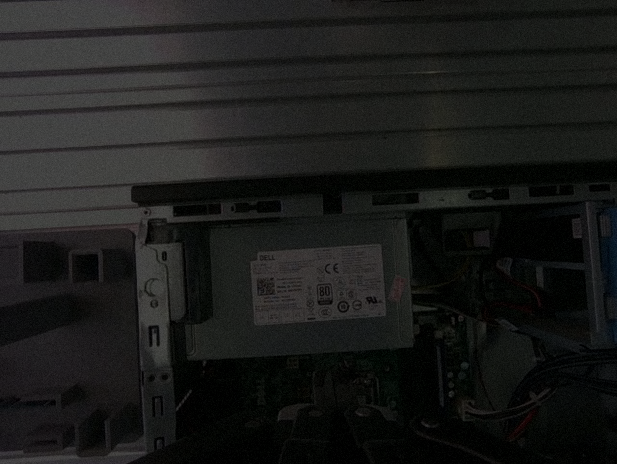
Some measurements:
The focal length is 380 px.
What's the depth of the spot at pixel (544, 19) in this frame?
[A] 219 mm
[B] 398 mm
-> [B]
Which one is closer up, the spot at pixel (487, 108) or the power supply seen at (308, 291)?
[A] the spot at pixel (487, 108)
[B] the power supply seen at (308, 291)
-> [B]
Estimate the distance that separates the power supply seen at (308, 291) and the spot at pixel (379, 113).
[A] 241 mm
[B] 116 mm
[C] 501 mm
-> [A]
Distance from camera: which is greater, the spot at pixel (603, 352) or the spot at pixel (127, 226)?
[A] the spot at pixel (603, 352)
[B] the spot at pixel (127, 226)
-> [B]
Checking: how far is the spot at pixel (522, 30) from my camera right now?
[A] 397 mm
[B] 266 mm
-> [A]
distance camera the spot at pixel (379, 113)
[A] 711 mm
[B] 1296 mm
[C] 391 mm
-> [C]
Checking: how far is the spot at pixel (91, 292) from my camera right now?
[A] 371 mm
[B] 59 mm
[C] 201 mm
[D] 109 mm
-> [A]
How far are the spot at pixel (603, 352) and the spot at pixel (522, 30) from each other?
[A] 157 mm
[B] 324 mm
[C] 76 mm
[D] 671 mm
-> [B]
